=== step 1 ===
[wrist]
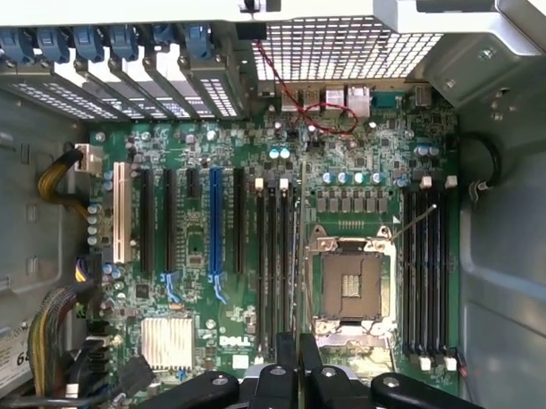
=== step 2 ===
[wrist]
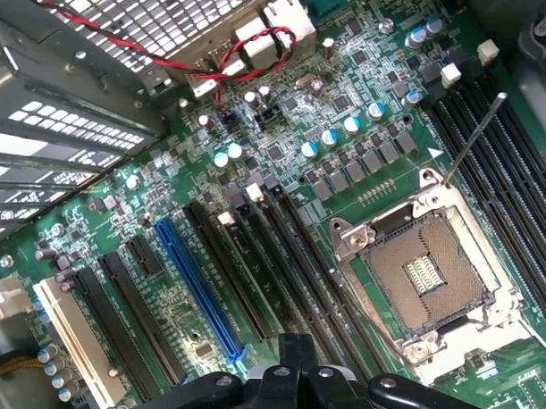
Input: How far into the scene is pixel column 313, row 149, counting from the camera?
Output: About 19.3 cm.
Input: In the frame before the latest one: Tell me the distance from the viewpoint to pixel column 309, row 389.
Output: About 10.1 cm.
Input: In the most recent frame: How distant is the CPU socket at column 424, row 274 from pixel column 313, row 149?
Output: About 9.4 cm.
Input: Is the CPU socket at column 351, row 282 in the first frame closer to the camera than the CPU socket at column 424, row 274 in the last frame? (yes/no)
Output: No.
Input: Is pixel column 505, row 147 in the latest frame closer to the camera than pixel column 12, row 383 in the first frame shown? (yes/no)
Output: Yes.
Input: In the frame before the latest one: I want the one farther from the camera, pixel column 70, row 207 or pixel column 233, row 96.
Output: Pixel column 70, row 207.
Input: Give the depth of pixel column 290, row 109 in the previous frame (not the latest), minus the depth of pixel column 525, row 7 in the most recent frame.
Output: 12.9 cm.
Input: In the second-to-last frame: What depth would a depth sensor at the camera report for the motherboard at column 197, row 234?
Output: About 30.9 cm.
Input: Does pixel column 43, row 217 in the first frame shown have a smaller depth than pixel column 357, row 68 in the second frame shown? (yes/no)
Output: No.
